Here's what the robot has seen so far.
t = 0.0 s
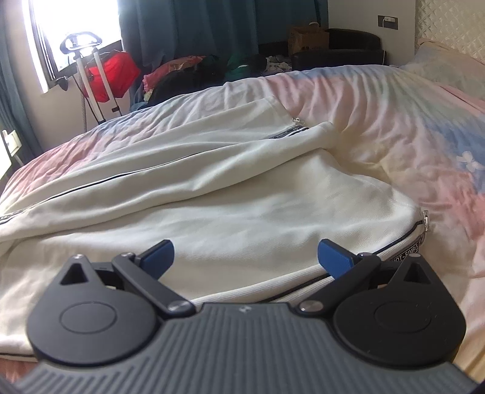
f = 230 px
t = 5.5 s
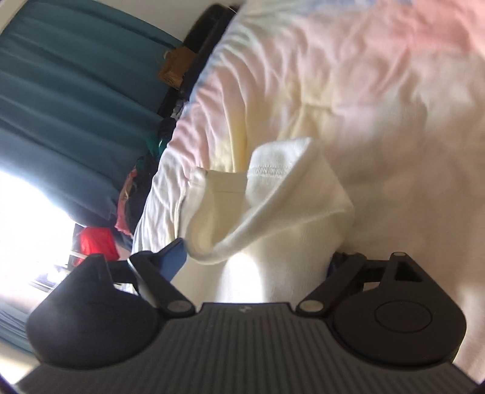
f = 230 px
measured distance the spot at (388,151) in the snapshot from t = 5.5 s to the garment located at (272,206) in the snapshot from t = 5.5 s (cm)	10
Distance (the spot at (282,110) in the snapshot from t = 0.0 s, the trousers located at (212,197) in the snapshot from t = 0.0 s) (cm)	24
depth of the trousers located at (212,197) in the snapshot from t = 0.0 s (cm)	29
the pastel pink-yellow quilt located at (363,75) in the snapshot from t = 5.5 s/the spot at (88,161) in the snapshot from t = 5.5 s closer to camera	pastel pink-yellow quilt located at (363,75) in the snapshot from t = 5.5 s
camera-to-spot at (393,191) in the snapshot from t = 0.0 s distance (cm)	23
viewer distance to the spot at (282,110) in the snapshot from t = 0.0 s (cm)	42
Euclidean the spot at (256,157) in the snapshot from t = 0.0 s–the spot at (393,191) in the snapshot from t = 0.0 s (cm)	19
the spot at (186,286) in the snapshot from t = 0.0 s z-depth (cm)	20
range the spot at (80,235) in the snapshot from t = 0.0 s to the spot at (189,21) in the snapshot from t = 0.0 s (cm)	151
